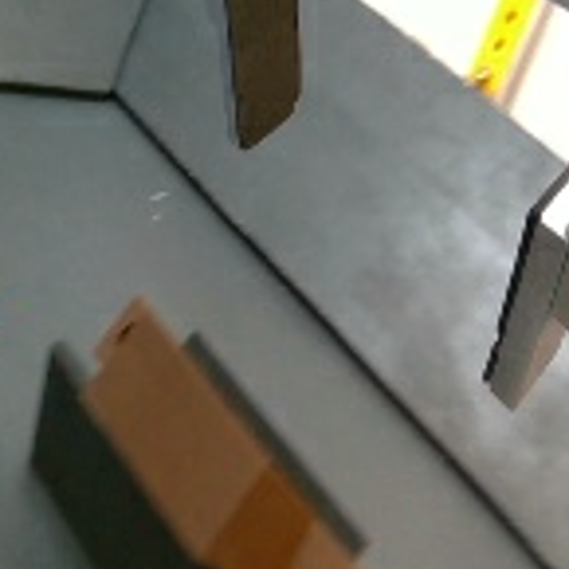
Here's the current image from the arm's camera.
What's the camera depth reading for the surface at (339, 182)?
about 19.5 inches
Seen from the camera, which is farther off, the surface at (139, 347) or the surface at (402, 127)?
the surface at (402, 127)
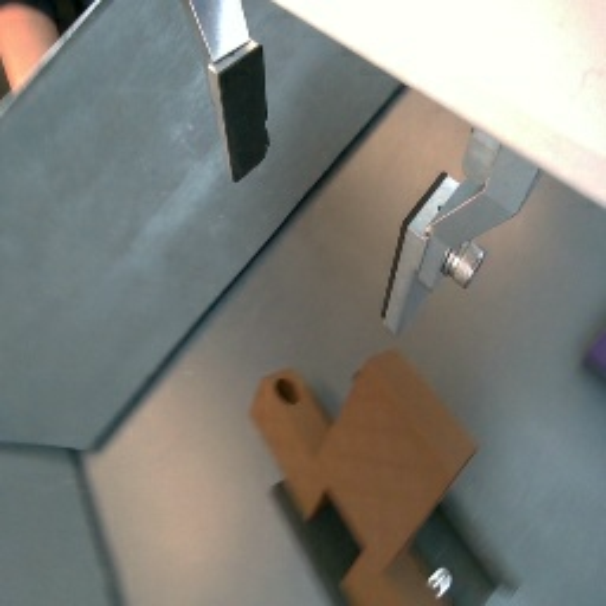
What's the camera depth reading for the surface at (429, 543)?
about 9.3 inches
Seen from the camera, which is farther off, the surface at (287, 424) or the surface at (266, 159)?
the surface at (266, 159)
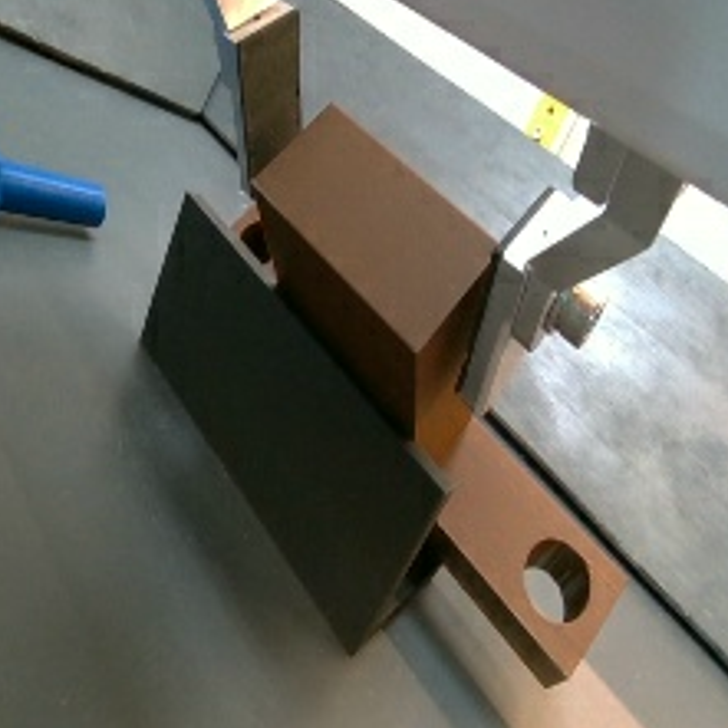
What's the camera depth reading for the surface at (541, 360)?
about 14.9 inches
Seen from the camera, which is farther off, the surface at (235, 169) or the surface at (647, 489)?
the surface at (235, 169)
